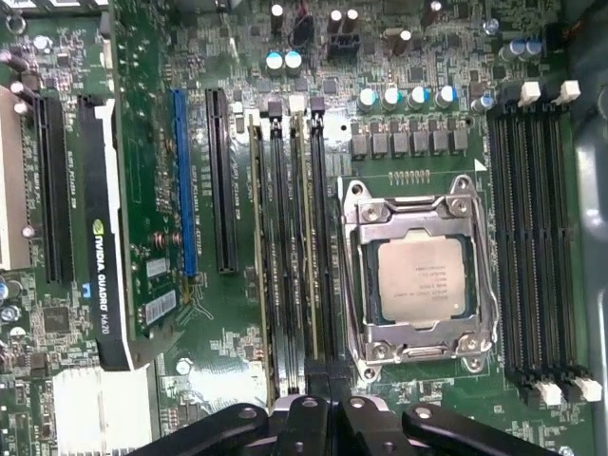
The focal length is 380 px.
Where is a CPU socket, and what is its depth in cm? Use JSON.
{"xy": [419, 276], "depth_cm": 18.8}
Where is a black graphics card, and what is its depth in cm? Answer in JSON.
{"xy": [99, 237], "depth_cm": 11.9}
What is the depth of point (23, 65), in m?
0.18
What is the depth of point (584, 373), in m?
0.18
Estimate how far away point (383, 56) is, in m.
0.19
